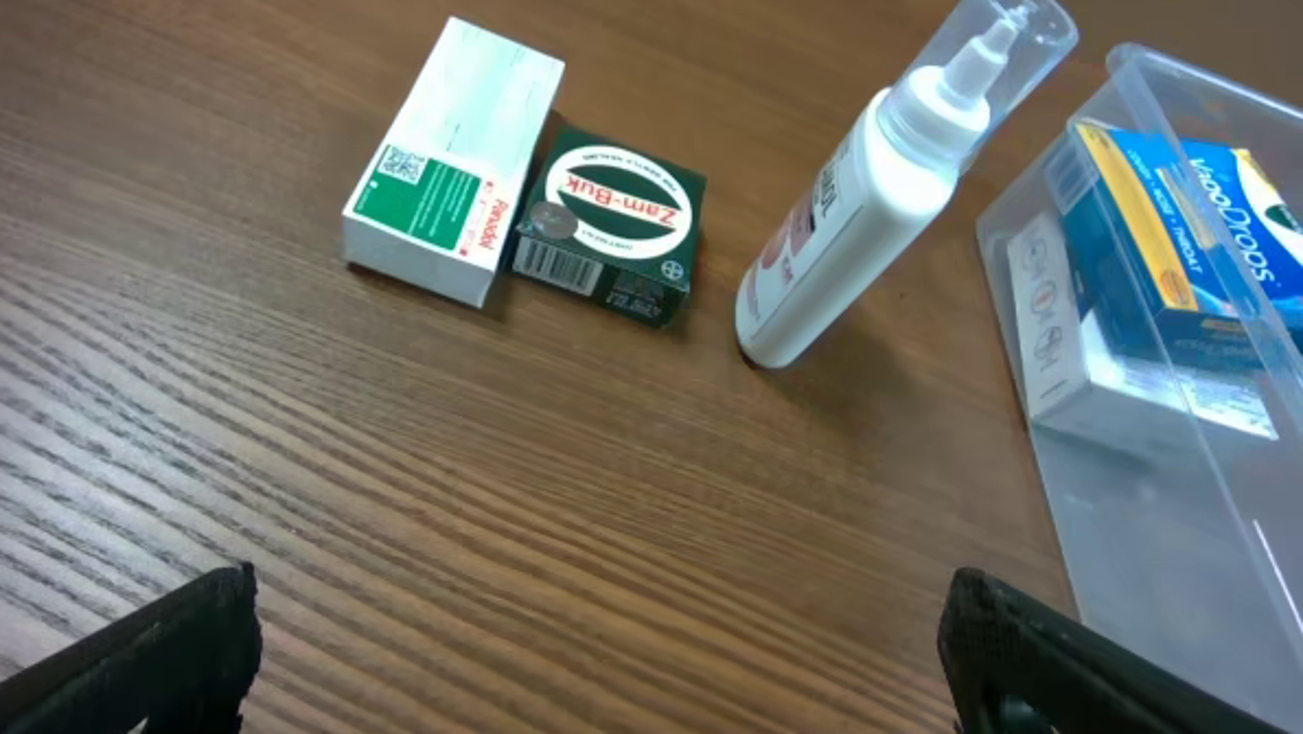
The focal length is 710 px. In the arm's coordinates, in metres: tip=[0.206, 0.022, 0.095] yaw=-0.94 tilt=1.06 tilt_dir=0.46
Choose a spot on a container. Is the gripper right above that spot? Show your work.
Container: at (1163, 428)
Spot straight below the gripper: (471, 706)
Gap right in the image ≈ 0.213 m
Gap up in the image ≈ 0.086 m
Image right, in the arm's axes = (cos(yaw), sin(yaw)) = (cos(-0.94), sin(-0.94)) = (0.590, -0.808)
Image up, in the arm's axes = (-sin(yaw), cos(yaw)) = (0.808, 0.590)
Move = gap right * image right + gap up * image up = 0.213 * (0.590, -0.808) + 0.086 * (0.808, 0.590) = (0.195, -0.121) m
Goal = tip + move = (0.206, 0.022) + (0.195, -0.121) = (0.401, -0.099) m
Length of the move = sqrt(0.195^2 + (-0.121)^2) = 0.229 m
Lined up (within 0.02 m)? 0.229 >= 0.02, so no
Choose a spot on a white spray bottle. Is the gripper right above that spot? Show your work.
White spray bottle: at (888, 180)
Spot straight below the gripper: (471, 706)
Gap right in the image ≈ 0.089 m
Gap up in the image ≈ 0.127 m
Image right, in the arm's axes = (cos(yaw), sin(yaw)) = (cos(-0.94), sin(-0.94)) = (0.590, -0.808)
Image up, in the arm's axes = (-sin(yaw), cos(yaw)) = (0.808, 0.590)
Move = gap right * image right + gap up * image up = 0.089 * (0.590, -0.808) + 0.127 * (0.808, 0.590) = (0.155, 0.003) m
Goal = tip + move = (0.206, 0.022) + (0.155, 0.003) = (0.361, 0.025) m
Length of the move = sqrt(0.155^2 + 0.003^2) = 0.155 m
Lined up (within 0.02 m)? 0.155 >= 0.02, so no
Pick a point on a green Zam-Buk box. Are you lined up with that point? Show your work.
Green Zam-Buk box: at (609, 222)
Spot straight below the gripper: (471, 706)
Gap right in the image ≈ 0.029 m
Gap up in the image ≈ 0.156 m
Image right, in the arm's axes = (cos(yaw), sin(yaw)) = (cos(-0.94), sin(-0.94)) = (0.590, -0.808)
Image up, in the arm's axes = (-sin(yaw), cos(yaw)) = (0.808, 0.590)
Move = gap right * image right + gap up * image up = 0.029 * (0.590, -0.808) + 0.156 * (0.808, 0.590) = (0.143, 0.069) m
Goal = tip + move = (0.206, 0.022) + (0.143, 0.069) = (0.349, 0.091) m
Length of the move = sqrt(0.143^2 + 0.069^2) = 0.159 m
Lined up (within 0.02 m)? 0.159 >= 0.02, so no
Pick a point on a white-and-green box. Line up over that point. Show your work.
White-and-green box: at (434, 200)
Spot straight below the gripper: (471, 706)
Gap right in the image ≈ -0.032 m
Gap up in the image ≈ 0.147 m
Image right, in the arm's axes = (cos(yaw), sin(yaw)) = (cos(-0.94), sin(-0.94)) = (0.590, -0.808)
Image up, in the arm's axes = (-sin(yaw), cos(yaw)) = (0.808, 0.590)
Move = gap right * image right + gap up * image up = -0.032 * (0.590, -0.808) + 0.147 * (0.808, 0.590) = (0.100, 0.113) m
Goal = tip + move = (0.206, 0.022) + (0.100, 0.113) = (0.306, 0.135) m
Length of the move = sqrt(0.100^2 + 0.113^2) = 0.151 m
Lined up already (within 0.02 m)? 0.151 >= 0.02, so no
